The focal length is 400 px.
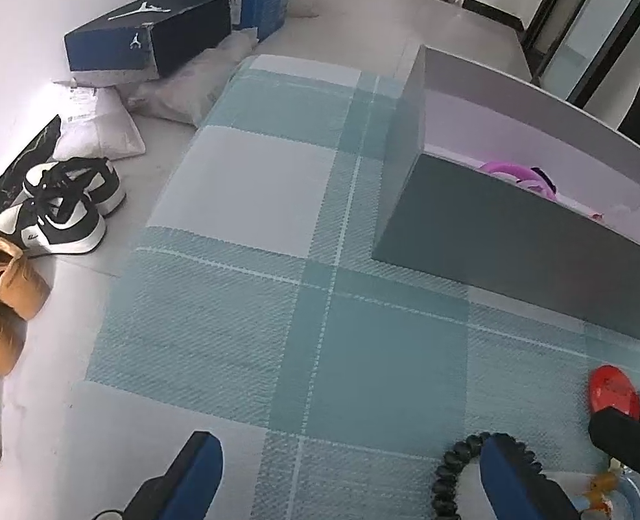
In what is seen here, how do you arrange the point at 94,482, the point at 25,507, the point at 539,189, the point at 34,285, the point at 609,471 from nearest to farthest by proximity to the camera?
the point at 94,482
the point at 609,471
the point at 539,189
the point at 25,507
the point at 34,285

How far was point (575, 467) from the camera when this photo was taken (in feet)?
0.429

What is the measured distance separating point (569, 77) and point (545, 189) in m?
1.117

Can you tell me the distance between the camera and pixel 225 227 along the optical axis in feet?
0.565

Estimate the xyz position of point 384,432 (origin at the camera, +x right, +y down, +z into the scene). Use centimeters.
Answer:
(2.3, 6.1, 13.2)

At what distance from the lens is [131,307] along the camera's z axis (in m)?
0.145

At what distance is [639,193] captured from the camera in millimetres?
200

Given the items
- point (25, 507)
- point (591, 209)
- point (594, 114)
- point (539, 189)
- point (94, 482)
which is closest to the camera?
point (94, 482)

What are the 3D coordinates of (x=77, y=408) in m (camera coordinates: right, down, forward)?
(-0.090, 0.049, 0.120)

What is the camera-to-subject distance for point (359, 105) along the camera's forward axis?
0.789 ft

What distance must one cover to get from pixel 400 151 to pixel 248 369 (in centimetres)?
10.6

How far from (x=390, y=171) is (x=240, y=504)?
149 mm

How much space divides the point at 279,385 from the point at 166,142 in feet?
2.677

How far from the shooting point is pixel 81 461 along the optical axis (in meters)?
0.109

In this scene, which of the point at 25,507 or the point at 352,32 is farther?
the point at 352,32

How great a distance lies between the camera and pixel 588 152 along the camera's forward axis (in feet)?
0.642

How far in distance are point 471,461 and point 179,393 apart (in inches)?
4.39

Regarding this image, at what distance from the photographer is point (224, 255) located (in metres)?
0.164

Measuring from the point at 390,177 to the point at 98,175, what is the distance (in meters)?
0.639

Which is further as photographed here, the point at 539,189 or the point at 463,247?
the point at 539,189

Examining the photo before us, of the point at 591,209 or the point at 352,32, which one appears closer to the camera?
the point at 591,209

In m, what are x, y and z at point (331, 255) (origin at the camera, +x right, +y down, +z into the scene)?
(0.005, -0.002, 0.172)

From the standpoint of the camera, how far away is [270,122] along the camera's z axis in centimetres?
21.8
